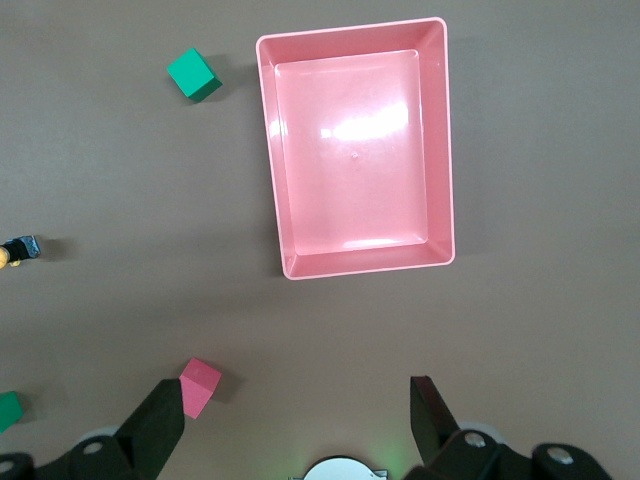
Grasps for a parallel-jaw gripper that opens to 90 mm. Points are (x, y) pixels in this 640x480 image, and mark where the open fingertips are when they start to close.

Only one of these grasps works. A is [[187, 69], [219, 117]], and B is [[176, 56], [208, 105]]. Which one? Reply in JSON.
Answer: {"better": "B", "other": "finger_hits_object"}

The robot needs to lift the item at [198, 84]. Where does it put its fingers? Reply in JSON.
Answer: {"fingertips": [[178, 91], [216, 62]]}

